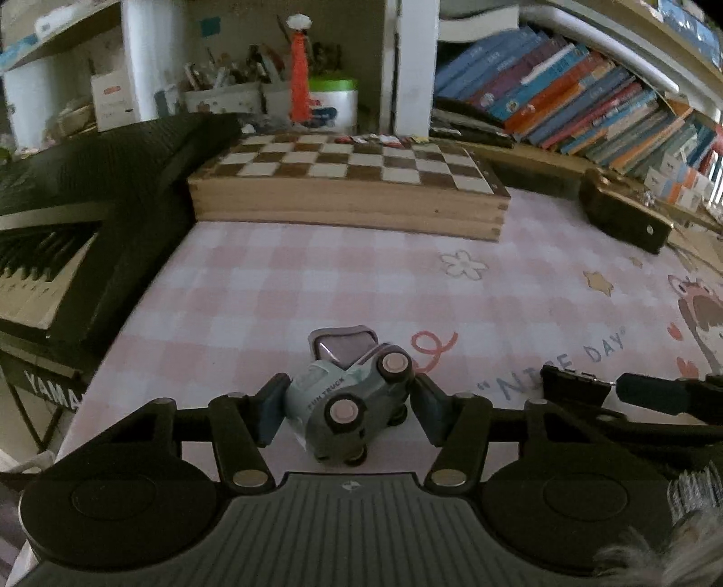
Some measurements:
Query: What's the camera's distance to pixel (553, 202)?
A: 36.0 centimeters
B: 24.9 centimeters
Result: A
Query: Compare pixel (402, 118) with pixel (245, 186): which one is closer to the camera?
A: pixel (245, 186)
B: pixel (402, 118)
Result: A
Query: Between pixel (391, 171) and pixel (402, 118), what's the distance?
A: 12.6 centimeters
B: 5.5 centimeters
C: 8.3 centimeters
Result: A
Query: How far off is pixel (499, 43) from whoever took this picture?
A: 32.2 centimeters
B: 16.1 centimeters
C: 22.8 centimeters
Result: A
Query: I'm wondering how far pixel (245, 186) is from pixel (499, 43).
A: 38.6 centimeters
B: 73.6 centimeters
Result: A
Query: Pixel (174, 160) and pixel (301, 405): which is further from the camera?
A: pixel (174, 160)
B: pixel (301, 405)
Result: A
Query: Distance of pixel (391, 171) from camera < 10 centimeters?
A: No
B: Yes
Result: A
